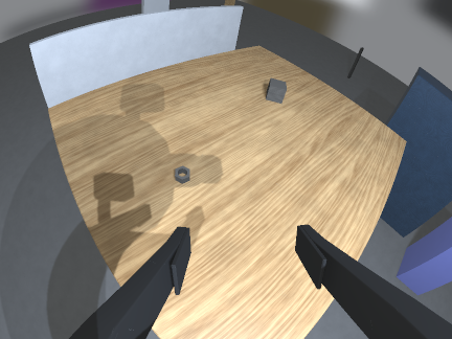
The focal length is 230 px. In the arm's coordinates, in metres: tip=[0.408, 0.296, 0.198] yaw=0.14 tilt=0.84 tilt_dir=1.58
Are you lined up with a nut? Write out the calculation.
Nut: at (182, 171)
Spot straight below the gripper: (212, 288)
Gap right in the picture ≈ -0.059 m
Gap up in the picture ≈ 0.194 m
Picture right, in the arm's axes = (cos(yaw), sin(yaw)) = (cos(0.14), sin(0.14)) = (0.990, 0.140)
Picture up, in the arm's axes = (-sin(yaw), cos(yaw)) = (-0.140, 0.990)
Move = gap right * picture right + gap up * picture up = -0.059 * (0.990, 0.140) + 0.194 * (-0.140, 0.990) = (-0.086, 0.184) m
Goal = tip + move = (0.408, 0.296) + (-0.086, 0.184) = (0.322, 0.480) m
Length of the move = sqrt((-0.086)^2 + 0.184^2) = 0.203 m
Lined up (within 0.02 m)? 0.203 >= 0.02, so no
